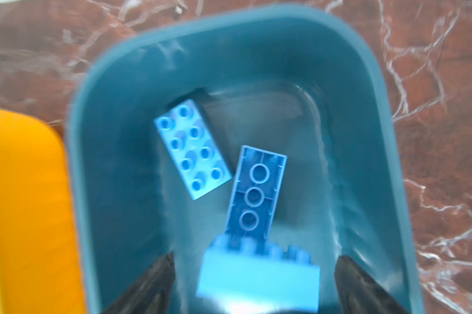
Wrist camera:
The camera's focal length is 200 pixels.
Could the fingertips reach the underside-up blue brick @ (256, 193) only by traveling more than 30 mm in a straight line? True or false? True.
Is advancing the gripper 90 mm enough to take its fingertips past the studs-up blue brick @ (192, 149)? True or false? True.
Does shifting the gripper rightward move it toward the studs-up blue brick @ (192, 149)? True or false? False.
